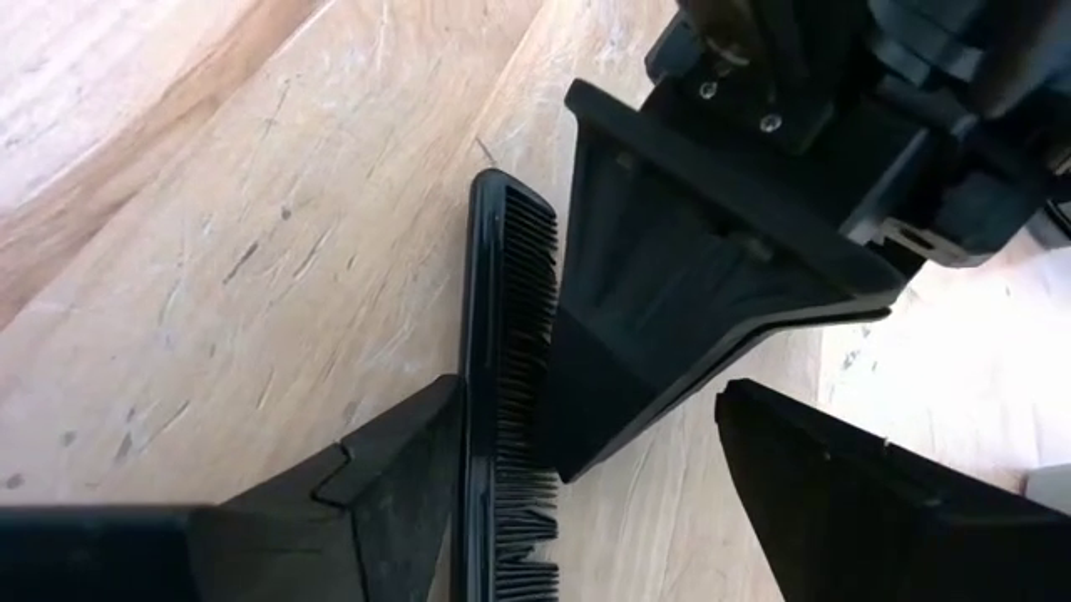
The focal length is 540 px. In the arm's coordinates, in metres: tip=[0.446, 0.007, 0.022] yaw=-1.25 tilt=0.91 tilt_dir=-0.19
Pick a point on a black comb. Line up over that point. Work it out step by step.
Black comb: pixel (507, 335)
Going straight down, the gripper lands at: (592, 395)
Offset right in the image ≈ -0.014 m
Offset up in the image ≈ 0.013 m
Image right, in the arm's axes = (cos(yaw), sin(yaw)) = (cos(-1.25), sin(-1.25)) = (0.315, -0.949)
Image up, in the arm's axes = (-sin(yaw), cos(yaw)) = (0.949, 0.315)
Move = offset right × image right + offset up × image up = -0.014 × (0.315, -0.949) + 0.013 × (0.949, 0.315) = (0.008, 0.017) m
Target = tip + move = (0.446, 0.007) + (0.008, 0.017) = (0.454, 0.024) m
Length of the move = √(0.008² + 0.017²) = 0.019 m
Lined up before the move (within 0.02 m)? 0.019 < 0.02, so yes
